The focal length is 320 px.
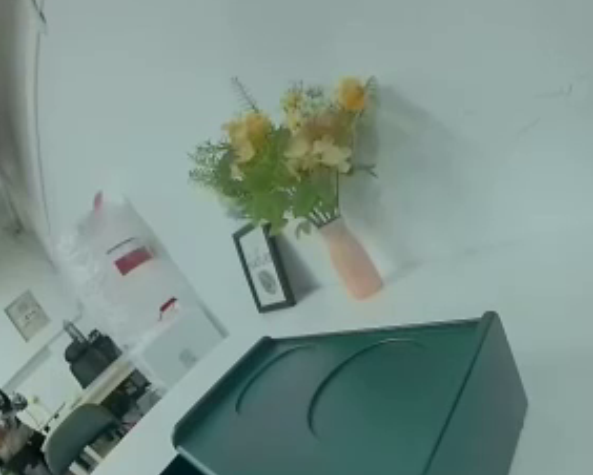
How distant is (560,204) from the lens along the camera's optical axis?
0.31m

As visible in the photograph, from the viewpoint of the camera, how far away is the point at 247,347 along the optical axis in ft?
2.05

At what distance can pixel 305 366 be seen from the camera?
215 mm

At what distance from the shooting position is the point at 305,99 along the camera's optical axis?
479 millimetres

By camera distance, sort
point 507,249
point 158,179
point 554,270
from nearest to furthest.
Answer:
point 554,270
point 507,249
point 158,179

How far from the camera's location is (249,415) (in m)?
0.20

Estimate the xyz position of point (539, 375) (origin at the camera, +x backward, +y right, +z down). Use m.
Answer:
(-0.164, 0.168, 0.092)

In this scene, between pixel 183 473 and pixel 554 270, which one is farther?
pixel 554 270

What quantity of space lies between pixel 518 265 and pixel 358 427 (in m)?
0.30

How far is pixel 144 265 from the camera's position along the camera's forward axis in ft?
3.88

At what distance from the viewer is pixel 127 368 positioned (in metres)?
2.04

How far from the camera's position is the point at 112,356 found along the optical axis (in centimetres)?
336.5

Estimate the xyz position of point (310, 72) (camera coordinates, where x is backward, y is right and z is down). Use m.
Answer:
(-0.495, 0.010, -0.253)

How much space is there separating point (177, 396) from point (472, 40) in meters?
0.76

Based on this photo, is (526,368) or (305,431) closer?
(305,431)

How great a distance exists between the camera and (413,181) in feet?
1.48

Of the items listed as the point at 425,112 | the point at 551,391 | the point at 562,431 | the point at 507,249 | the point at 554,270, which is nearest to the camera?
the point at 562,431

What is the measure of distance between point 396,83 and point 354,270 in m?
0.27

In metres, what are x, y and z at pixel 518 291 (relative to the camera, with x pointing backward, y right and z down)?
(-0.270, 0.224, 0.046)

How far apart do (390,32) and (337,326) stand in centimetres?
41.1

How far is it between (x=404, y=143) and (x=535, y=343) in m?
0.33

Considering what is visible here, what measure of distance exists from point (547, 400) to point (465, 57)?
1.251ft

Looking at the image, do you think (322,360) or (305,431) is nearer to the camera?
(305,431)
